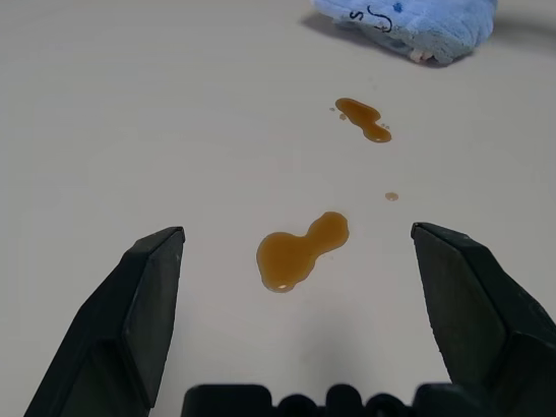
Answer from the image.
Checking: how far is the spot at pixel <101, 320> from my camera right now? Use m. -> 0.078 meters.
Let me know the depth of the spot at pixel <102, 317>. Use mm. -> 78 millimeters.
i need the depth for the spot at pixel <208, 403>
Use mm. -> 58 millimeters.
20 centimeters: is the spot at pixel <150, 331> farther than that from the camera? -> No.
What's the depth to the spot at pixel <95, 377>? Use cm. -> 7.3 centimeters.
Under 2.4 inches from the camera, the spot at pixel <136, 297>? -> No.
